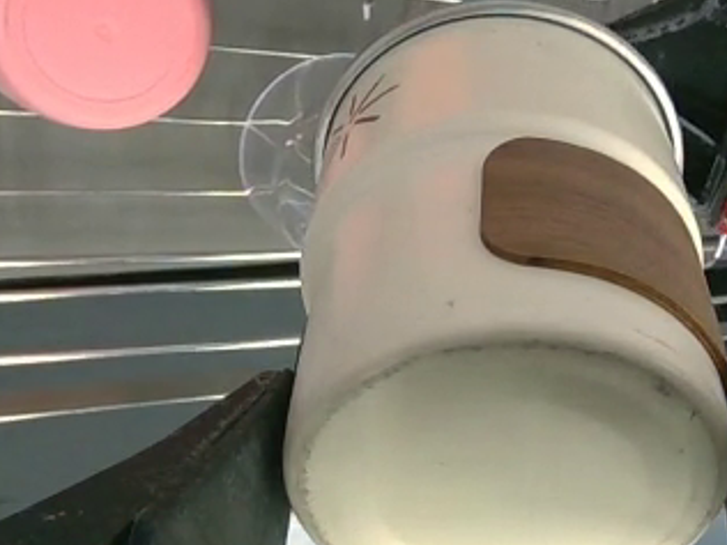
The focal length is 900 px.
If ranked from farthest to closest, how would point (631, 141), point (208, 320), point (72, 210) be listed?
point (208, 320) → point (72, 210) → point (631, 141)

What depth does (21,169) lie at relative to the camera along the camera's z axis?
373 mm

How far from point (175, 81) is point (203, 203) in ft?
0.519

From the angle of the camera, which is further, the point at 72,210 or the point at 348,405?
the point at 72,210

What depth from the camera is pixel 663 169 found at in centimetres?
14.4

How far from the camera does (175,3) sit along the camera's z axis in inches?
9.45

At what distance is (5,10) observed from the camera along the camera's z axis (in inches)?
9.01

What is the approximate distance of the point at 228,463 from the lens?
11.4cm

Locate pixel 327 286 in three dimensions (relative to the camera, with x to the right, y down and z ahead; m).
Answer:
(-0.005, 0.002, 0.136)

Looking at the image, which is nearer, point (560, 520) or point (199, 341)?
point (560, 520)

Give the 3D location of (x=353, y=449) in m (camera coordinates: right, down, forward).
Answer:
(-0.001, 0.024, 0.122)

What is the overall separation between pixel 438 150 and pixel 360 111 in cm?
3.0

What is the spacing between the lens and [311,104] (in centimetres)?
39.0

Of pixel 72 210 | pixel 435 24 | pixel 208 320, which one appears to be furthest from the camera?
pixel 208 320

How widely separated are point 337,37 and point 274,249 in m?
0.100

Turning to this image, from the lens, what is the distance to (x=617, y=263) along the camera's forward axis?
11.7cm

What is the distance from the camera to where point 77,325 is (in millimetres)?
407

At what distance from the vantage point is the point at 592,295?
112 millimetres

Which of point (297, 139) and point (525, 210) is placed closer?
point (525, 210)

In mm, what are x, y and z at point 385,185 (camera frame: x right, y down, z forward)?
(4, -13, 139)

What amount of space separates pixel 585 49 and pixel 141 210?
27.2 cm

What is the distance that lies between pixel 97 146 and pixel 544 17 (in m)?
0.255
